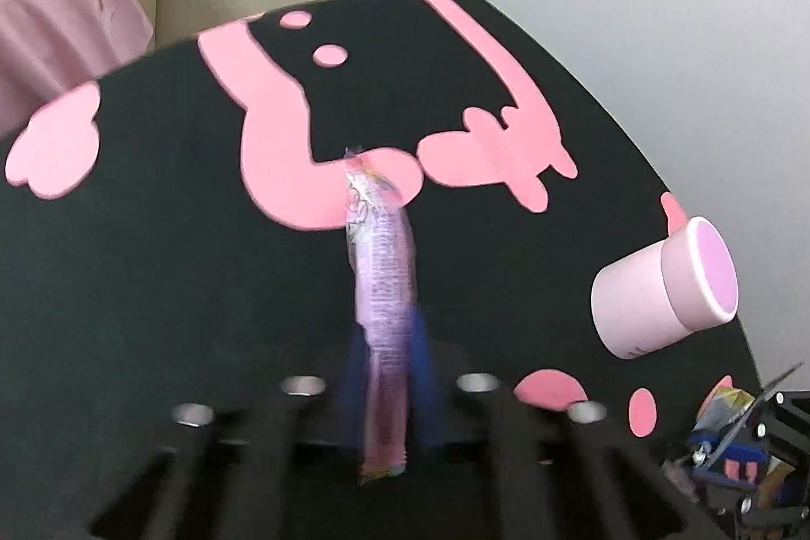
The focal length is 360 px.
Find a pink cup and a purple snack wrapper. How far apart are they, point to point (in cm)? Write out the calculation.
Pink cup: pixel (671, 289), depth ≈ 11.1 cm
Purple snack wrapper: pixel (380, 247), depth ≈ 11.8 cm
Gap in the image plane ≈ 12.1 cm
Depth gap = 11.8 - 11.1 = 0.7 cm
Distance = √(gap in the image plane² + depth gap²) = √(12.1² + 0.7²) = 12.1 cm
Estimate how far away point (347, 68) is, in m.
0.186
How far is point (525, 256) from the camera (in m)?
0.158
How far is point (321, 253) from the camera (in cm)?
13.7
